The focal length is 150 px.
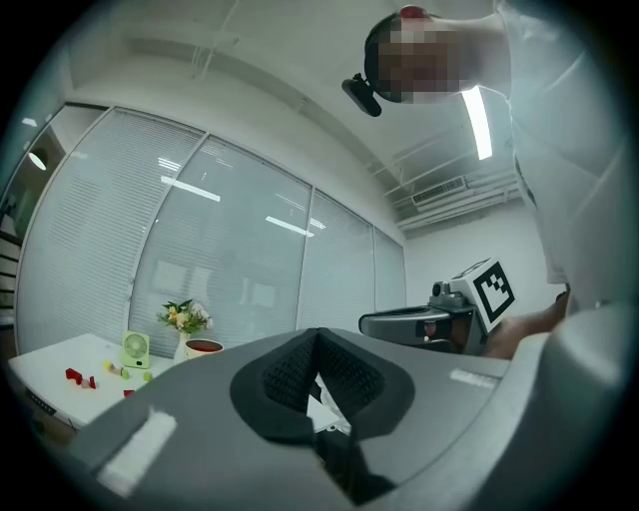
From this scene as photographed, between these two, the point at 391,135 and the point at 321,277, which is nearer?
the point at 321,277

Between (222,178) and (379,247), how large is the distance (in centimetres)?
202.9

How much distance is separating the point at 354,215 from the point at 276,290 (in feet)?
4.45

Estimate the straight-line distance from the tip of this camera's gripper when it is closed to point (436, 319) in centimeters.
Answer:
12.8

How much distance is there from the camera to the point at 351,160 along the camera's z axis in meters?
2.17

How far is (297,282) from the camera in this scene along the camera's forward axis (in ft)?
3.80

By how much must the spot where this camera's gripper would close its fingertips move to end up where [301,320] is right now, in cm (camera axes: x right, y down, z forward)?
(-15.9, 45.9, 98.4)

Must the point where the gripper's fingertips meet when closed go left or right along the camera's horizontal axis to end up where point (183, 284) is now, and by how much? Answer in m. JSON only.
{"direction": "left", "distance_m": 0.799}

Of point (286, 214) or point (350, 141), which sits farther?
point (350, 141)

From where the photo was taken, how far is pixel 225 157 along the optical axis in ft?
3.13

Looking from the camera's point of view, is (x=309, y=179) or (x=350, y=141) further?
(x=350, y=141)

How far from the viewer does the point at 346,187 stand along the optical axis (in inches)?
74.48

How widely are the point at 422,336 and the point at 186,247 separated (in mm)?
1099

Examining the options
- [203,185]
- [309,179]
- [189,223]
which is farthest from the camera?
[309,179]

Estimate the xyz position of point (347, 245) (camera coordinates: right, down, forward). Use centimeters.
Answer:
(30.1, -10.4, 164.2)

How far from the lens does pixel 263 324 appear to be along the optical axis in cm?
92.9

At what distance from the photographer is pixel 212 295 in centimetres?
77.5

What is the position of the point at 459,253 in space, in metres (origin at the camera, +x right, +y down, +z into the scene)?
(2.422, -0.024, 2.070)

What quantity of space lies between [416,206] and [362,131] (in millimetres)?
1499

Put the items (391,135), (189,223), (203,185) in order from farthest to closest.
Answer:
1. (391,135)
2. (203,185)
3. (189,223)

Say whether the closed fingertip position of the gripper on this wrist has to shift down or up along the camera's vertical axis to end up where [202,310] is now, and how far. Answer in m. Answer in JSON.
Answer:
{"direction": "down", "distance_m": 0.230}

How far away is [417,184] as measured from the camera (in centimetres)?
245.2

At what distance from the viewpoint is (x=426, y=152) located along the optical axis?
1836 millimetres

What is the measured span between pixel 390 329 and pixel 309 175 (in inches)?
64.75

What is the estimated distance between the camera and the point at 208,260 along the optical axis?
2.619 ft

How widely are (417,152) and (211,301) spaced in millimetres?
3131

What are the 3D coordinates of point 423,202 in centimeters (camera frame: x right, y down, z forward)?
(172.9, -88.0, 216.3)
